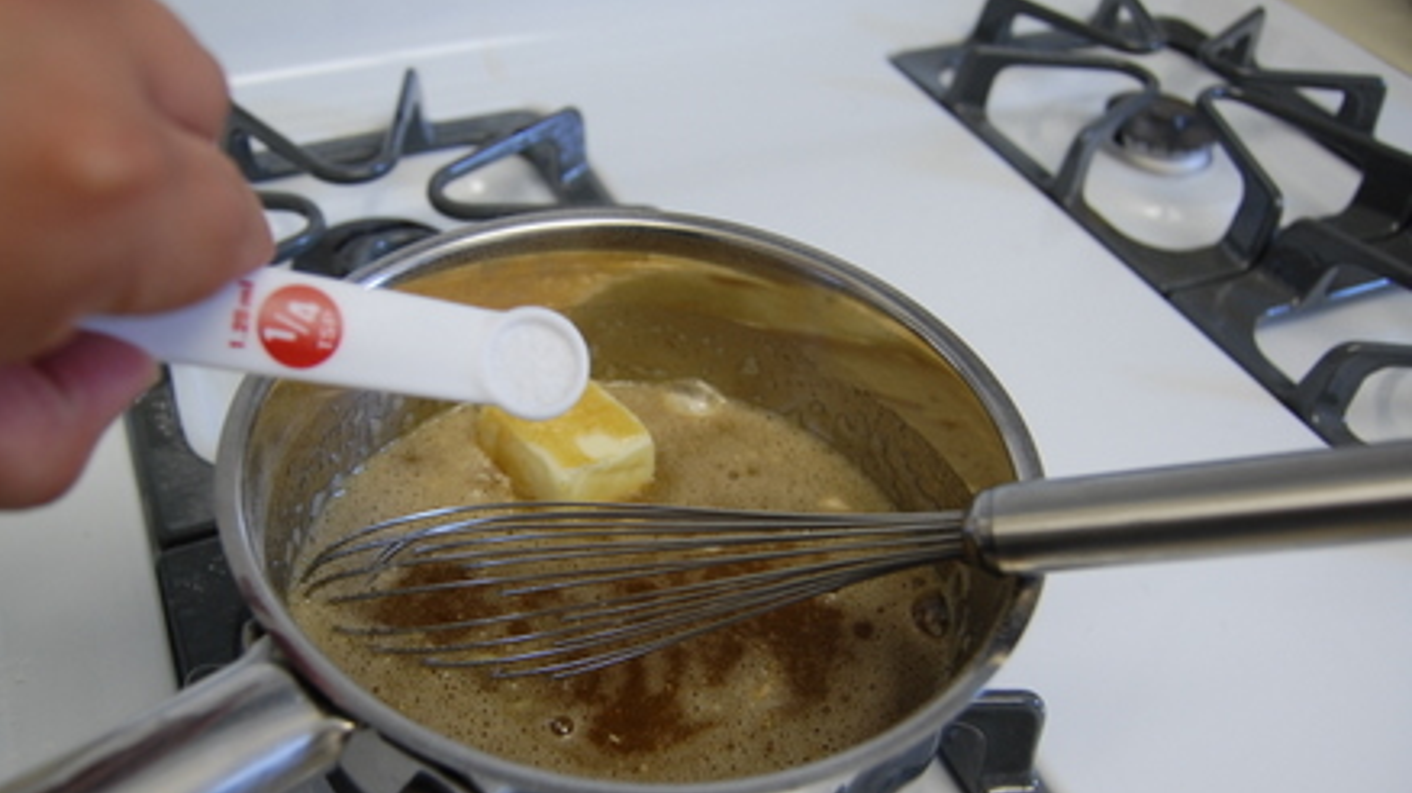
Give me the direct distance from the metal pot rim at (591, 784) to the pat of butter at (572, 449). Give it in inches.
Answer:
5.1 inches.
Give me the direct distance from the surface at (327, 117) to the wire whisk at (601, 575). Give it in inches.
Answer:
9.5 inches.
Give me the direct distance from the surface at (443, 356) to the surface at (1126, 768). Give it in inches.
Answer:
7.3 inches.
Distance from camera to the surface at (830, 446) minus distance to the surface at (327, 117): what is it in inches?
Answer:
-3.8 inches.
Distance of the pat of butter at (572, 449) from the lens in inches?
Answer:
15.5 inches.
